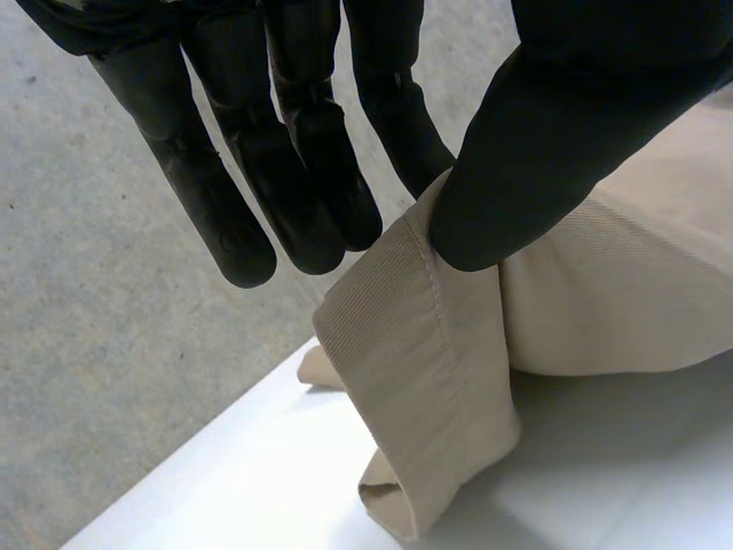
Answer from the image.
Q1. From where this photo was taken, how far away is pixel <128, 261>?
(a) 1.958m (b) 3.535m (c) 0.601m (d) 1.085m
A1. (c) 0.601m

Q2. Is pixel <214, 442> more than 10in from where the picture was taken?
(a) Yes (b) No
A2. (a) Yes

